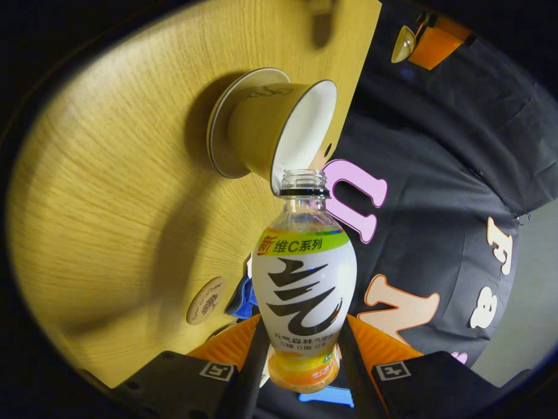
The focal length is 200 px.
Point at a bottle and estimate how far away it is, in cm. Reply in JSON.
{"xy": [304, 267], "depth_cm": 8.9}
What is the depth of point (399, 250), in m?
0.700
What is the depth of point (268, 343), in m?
0.102
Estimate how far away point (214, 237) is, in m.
0.219
